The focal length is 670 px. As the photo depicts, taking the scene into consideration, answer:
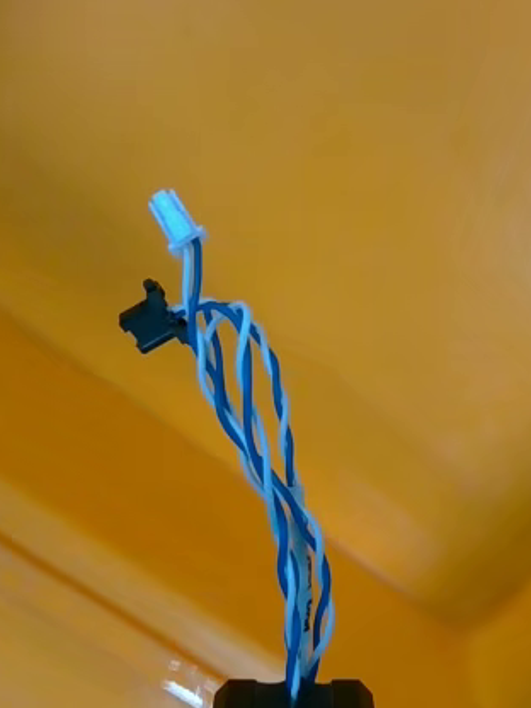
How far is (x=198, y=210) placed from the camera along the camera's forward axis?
212 millimetres

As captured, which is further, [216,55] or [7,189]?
[7,189]

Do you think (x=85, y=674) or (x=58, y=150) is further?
(x=85, y=674)

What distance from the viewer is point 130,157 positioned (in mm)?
209

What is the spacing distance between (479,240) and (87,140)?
0.124 meters

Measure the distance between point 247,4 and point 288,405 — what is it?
12.3 cm

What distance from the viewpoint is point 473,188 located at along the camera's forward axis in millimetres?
201

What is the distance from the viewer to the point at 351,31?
19.0 cm

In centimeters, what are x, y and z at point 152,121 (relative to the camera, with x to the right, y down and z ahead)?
(-3.4, -7.0, 20.5)

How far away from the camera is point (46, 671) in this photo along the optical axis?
0.286m

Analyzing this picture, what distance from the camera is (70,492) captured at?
0.189 m

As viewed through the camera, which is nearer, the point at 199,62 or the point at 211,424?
the point at 199,62

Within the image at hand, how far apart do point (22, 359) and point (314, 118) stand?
0.119 metres

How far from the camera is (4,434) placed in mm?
190

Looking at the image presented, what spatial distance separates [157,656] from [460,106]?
0.182m

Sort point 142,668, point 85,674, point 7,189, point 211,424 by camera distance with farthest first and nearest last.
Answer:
point 85,674
point 211,424
point 7,189
point 142,668

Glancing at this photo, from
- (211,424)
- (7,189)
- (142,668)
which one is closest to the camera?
(142,668)

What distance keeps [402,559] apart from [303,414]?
7.1cm

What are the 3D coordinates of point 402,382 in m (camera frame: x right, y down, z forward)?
(0.046, 0.010, 0.225)

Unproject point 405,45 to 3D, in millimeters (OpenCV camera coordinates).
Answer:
(40, -87, 190)

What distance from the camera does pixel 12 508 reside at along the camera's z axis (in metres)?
0.180

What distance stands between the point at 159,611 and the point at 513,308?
0.465 ft

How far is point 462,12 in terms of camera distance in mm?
186
